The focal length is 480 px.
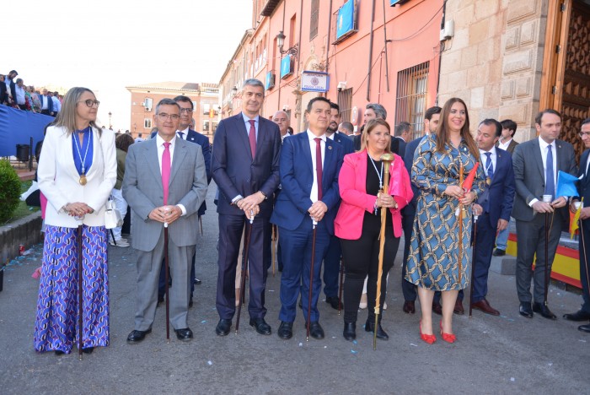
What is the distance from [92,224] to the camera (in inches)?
143

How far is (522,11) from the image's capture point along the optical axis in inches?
280

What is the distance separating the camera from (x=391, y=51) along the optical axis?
1125 centimetres

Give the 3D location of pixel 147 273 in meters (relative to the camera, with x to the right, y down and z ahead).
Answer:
(-1.21, 0.63, 3.93)

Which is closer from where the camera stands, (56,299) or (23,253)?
(56,299)

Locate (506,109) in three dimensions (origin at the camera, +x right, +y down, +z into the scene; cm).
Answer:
(330, -138, 744)

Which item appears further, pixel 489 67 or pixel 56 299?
pixel 489 67

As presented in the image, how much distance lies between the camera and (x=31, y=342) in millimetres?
3760

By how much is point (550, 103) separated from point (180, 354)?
6.30 metres

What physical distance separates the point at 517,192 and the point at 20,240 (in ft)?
20.6

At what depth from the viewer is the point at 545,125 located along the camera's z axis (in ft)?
16.3

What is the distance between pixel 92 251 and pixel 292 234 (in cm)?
160

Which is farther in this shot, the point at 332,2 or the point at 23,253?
the point at 332,2

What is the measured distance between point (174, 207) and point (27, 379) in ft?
5.02

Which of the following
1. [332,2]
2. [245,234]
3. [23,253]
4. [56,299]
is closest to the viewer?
[56,299]

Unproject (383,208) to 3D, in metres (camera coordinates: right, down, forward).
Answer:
(0.72, 0.09, 3.88)

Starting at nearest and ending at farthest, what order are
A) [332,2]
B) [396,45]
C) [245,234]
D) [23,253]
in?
[245,234] → [23,253] → [396,45] → [332,2]

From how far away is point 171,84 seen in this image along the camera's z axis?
254 ft

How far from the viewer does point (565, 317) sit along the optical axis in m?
4.91

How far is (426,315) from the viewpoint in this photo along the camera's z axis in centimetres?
419

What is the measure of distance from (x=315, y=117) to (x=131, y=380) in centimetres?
249

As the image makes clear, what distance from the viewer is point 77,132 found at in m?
3.59

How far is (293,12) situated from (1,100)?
1277cm
